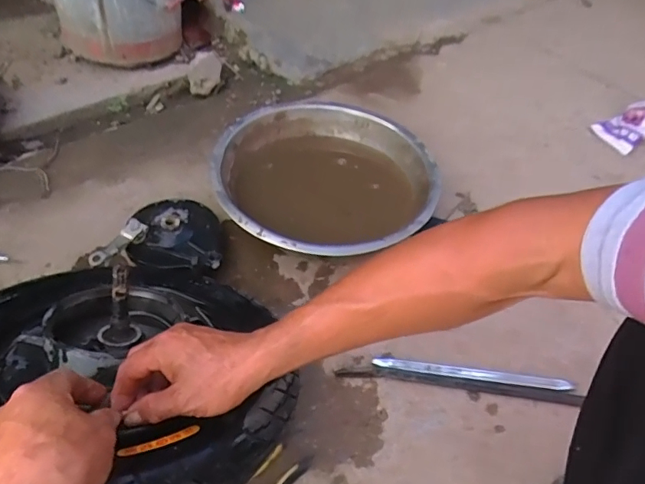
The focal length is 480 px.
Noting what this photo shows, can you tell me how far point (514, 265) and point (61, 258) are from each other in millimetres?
707

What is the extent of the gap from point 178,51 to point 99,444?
1.118 metres

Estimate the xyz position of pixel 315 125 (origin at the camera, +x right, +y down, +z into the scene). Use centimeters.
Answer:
(-1.3, -23.4, 96.3)

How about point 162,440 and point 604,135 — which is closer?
point 162,440

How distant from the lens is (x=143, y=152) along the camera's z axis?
0.981 metres

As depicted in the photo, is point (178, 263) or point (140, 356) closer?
point (140, 356)

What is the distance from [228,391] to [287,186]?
58.8 cm

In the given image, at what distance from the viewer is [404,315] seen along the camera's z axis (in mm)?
363

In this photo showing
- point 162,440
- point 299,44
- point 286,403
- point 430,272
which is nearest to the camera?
point 430,272

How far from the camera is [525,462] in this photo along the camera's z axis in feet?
2.001

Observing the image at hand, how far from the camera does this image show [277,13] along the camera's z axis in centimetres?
120.1

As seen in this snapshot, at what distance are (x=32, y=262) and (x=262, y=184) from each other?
1.326 ft

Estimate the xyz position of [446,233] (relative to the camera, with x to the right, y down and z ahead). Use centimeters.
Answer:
(9.0, -0.6, 34.3)

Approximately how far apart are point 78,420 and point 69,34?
110.1 cm

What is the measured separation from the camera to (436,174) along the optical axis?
0.843m

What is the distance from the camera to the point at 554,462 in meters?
0.608

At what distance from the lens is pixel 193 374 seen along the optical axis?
1.302ft

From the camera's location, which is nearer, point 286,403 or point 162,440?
point 162,440

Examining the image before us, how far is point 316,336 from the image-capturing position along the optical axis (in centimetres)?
38.6

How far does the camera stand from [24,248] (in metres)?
0.774

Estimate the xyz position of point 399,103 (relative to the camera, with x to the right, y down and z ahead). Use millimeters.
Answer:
(198, -355, 1225)

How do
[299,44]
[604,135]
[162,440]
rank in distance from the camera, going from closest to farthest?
[162,440]
[604,135]
[299,44]

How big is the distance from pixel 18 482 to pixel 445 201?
0.833m
